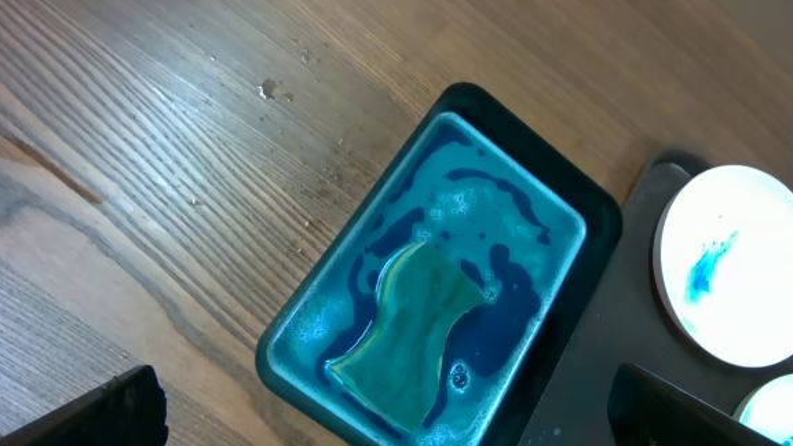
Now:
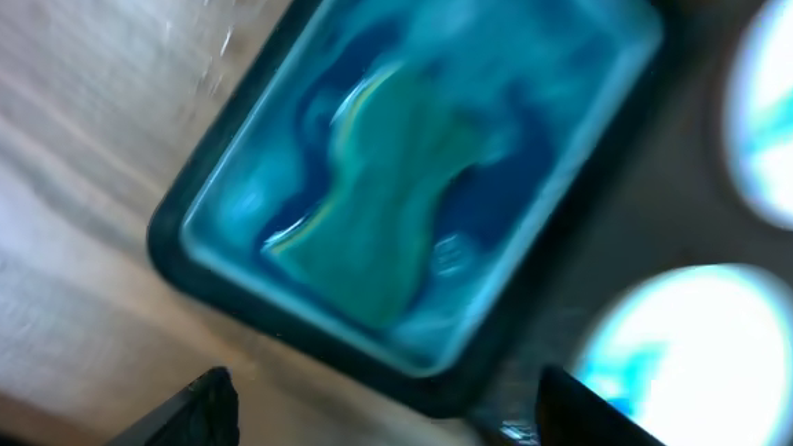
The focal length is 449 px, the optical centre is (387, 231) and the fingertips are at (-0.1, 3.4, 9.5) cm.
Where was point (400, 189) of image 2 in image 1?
[426, 325]
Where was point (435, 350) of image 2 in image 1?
out of view
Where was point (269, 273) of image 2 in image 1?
[327, 386]
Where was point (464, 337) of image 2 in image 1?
out of view
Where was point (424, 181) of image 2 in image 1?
[442, 318]
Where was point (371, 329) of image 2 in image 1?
[402, 438]
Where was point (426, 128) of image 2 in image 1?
[442, 282]
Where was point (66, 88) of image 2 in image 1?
[205, 246]
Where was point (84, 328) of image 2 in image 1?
[181, 427]
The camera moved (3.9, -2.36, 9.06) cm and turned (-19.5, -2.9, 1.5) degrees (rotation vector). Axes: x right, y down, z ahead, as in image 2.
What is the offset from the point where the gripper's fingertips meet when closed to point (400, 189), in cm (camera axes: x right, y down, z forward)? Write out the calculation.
Same point in image 1: (426, 325)
Lens distortion: small
Corrected for the turn = (426, 325) rotated by (19.5, 2.9, -1.5) degrees = (449, 169)
Disparity in x = 449 - 400 = 49 px
Pixels from centre = 449 - 387 = 62 px
Depth = (focal length · move right - pixels from centre · move ahead) / disparity = (449 · 3.9 - 62 · 9.06) / 49 = (1751.1 - 561.72) / 49 = 1189.38 / 49 = 24.3 cm
Right of the camera = (x - centre x) · depth / focal length = (400 - 387) · 24.3 / 449 = 0.7 cm
Down from the camera = (y - centre y) · depth / focal length = (189 - 231) · 24.3 / 449 = -2.3 cm
From the fingertips = (right, down, depth) - fingertips = (0.7, -2.3, 24.3) - (-0.1, 3.4, 9.5) = (0.8, -5.7, 14.8) cm
Is that point where the fingertips would close? no
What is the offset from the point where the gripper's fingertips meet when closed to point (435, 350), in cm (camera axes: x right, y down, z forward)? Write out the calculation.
Same point in image 1: out of view, so can't triangulate
Depth by eye ≈ 27.0 cm
Right of the camera = (x - centre x) · depth / focal length = (435 - 387) · 27.0 / 449 = 2.9 cm
Down from the camera = (y - centre y) · depth / focal length = (350 - 231) · 27.0 / 449 = 7.2 cm
From the fingertips = (right, down, depth) - fingertips = (2.9, 7.2, 27.0) - (-0.1, 3.4, 9.5) = (3.0, 3.8, 17.5) cm
Is that point where the fingertips would close? no
